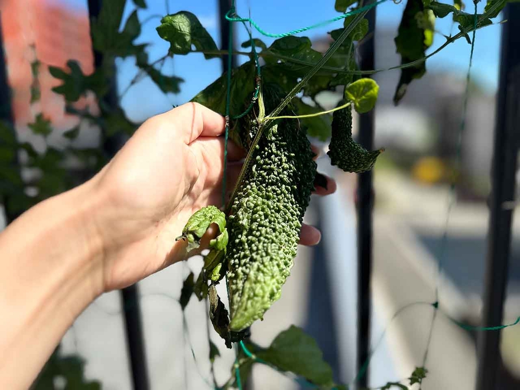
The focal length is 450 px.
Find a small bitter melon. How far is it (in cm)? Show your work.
Position in the image: (348, 145)
Edge pixels: (334, 111), (359, 172)
Span in the image = √((359 − 334)² + (172 − 111)²) = 66 px
Actual span ≈ 4.7 cm
Depth = focal length × actual span / span in the image = 450 × 4.7 / 66 = 32.0 cm
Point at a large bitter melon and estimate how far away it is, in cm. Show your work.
Position in the image: (267, 213)
Edge pixels: (246, 326), (281, 93)
Span in the image = √((281 − 246)² + (326 − 93)²) = 236 px
Actual span ≈ 15.4 cm
Depth = focal length × actual span / span in the image = 450 × 15.4 / 236 = 29.4 cm
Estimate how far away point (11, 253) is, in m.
0.30
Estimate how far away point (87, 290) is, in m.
0.34
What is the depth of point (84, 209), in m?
0.32
